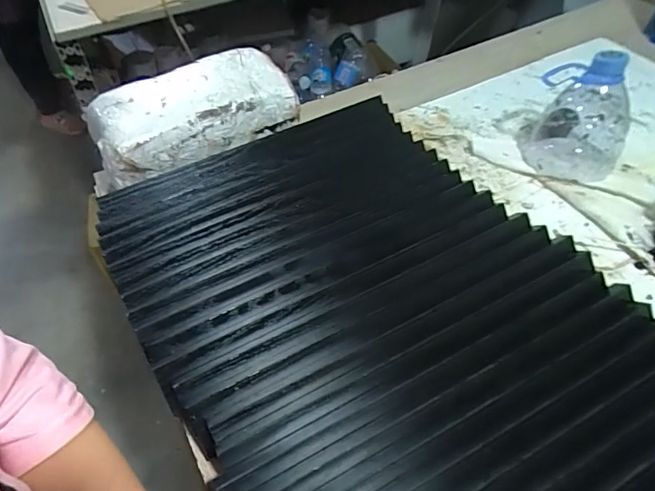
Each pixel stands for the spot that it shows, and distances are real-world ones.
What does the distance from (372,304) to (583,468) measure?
0.630 ft

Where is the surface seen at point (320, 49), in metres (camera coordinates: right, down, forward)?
(-0.034, -0.592, 1.411)

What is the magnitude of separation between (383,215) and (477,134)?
24.4cm

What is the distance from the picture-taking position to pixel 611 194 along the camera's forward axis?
581mm

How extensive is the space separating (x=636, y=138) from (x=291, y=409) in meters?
0.593

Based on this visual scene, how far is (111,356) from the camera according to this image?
1.455 metres

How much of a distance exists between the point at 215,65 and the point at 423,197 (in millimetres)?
314

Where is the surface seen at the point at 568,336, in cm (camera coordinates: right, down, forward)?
(20.2, 7.9, 41.4)

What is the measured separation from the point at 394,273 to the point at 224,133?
0.273 metres

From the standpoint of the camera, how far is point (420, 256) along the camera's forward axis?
18.05 inches

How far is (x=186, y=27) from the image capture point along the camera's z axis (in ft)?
3.784

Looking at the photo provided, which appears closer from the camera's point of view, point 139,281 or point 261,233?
point 139,281

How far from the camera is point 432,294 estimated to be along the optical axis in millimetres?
432

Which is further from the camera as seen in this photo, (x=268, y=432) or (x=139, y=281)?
(x=139, y=281)

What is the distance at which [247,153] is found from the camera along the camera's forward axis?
0.555 metres

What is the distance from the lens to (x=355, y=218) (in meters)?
0.497

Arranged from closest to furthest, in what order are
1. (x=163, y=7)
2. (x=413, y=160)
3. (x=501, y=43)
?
(x=413, y=160), (x=501, y=43), (x=163, y=7)

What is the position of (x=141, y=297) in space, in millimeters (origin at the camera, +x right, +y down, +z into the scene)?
(-181, 51, 409)

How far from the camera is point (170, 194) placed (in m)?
0.504

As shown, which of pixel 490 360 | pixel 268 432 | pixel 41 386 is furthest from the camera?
pixel 490 360

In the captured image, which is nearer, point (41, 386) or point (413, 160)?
point (41, 386)

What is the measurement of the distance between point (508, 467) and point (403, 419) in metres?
0.077

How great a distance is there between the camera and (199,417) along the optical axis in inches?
13.64
